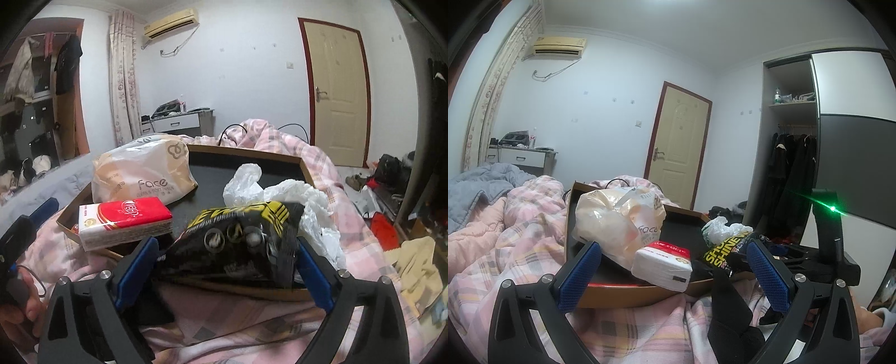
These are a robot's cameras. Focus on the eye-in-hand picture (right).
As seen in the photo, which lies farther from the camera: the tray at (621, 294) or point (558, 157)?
point (558, 157)

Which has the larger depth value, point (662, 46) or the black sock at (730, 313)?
point (662, 46)

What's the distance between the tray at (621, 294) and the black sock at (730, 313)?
0.1 m

